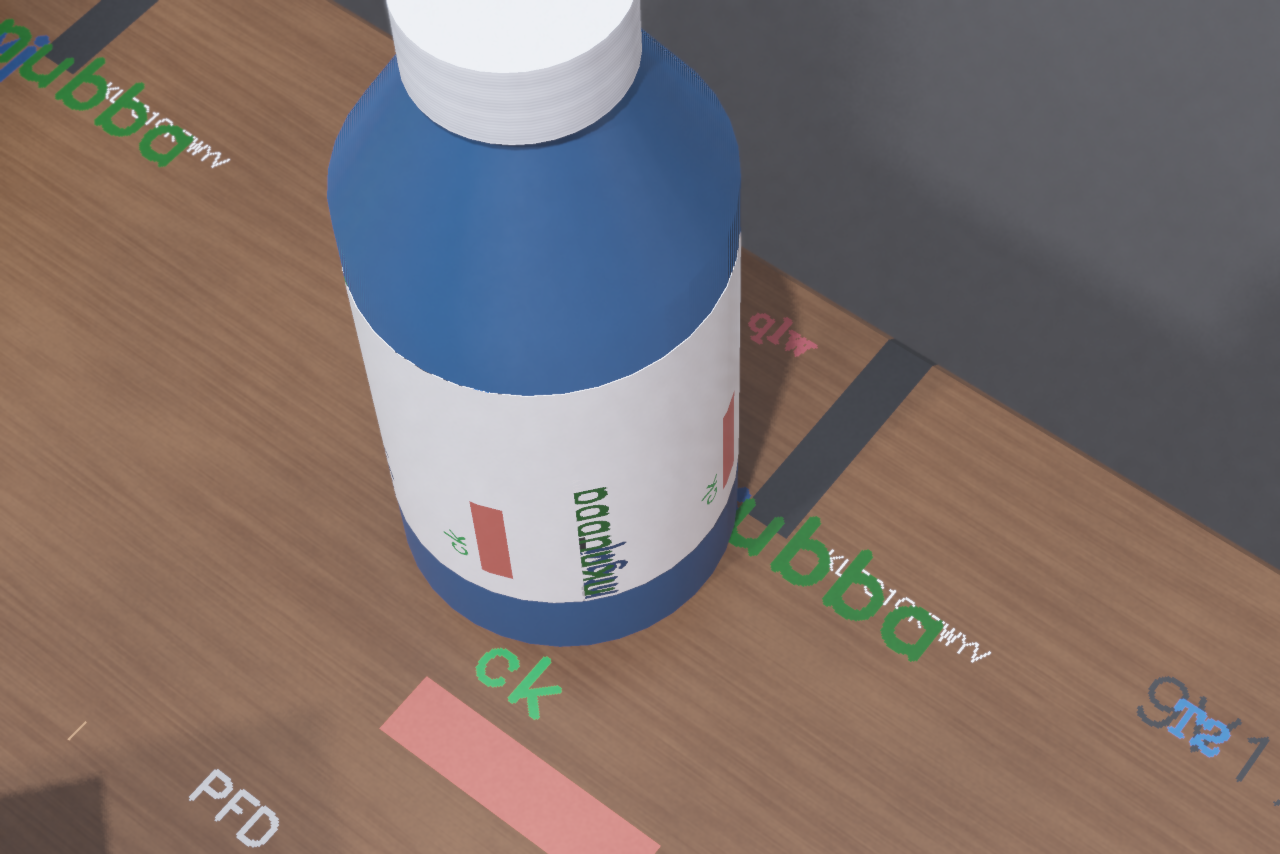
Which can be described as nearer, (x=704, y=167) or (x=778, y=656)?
(x=704, y=167)

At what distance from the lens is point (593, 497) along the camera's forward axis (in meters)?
0.324

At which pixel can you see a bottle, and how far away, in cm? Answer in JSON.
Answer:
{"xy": [547, 310], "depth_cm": 28.8}

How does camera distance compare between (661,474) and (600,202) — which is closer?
(600,202)

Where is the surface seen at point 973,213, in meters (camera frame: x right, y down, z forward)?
(0.113, -0.072, 0.783)

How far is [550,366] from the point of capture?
294 millimetres

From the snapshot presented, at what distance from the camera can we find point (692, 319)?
0.302m

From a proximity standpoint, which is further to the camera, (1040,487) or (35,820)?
(1040,487)

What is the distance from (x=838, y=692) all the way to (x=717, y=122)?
0.325 ft

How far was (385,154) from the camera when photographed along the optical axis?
28.9 centimetres

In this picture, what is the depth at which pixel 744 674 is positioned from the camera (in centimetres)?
35.8

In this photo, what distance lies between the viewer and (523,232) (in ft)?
0.928

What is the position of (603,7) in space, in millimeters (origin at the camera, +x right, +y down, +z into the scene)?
(-4, -49, 269)

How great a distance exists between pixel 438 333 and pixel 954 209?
0.517 meters

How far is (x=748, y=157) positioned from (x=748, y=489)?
48.7cm

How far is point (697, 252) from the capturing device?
294 mm

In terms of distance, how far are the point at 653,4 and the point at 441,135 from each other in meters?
0.551

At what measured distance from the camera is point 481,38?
267 millimetres
